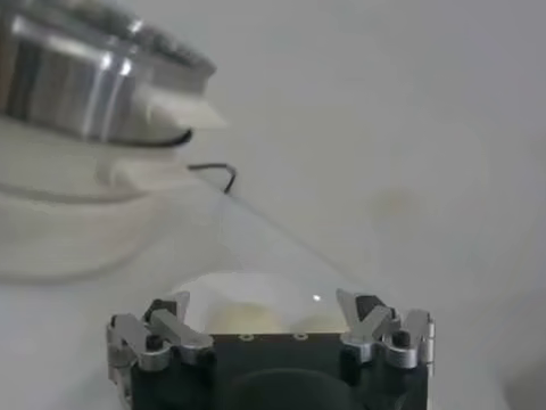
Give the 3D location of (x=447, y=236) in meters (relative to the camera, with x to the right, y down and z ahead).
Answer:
(0.262, 0.047, 0.583)

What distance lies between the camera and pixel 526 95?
20.24 inches

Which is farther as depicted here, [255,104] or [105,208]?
[255,104]

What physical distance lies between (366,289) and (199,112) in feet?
1.473

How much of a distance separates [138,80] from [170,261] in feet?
0.774

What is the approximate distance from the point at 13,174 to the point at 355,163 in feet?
1.555

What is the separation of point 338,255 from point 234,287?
0.883ft

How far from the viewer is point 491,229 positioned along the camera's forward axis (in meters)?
0.559

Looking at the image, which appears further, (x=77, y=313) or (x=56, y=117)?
(x=77, y=313)

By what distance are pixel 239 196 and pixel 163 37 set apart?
313 millimetres

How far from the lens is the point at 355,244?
0.636 meters

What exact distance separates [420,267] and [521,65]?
1.010 feet

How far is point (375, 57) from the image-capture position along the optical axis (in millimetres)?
569

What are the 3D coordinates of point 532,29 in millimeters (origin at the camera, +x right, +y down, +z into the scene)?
(328, -222, 499)

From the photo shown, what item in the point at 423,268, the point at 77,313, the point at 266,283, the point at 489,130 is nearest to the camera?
the point at 77,313

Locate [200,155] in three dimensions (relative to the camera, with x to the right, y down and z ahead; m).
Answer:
(-0.136, -0.092, 0.701)

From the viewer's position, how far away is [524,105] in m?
0.517

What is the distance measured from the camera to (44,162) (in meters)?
0.267

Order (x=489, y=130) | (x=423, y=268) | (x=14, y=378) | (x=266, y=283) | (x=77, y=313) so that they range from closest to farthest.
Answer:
(x=14, y=378)
(x=77, y=313)
(x=266, y=283)
(x=489, y=130)
(x=423, y=268)

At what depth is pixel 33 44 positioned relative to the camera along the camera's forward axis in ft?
0.750

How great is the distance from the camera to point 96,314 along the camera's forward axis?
1.072 feet

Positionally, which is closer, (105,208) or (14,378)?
(14,378)

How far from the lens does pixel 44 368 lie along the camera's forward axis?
10.37 inches
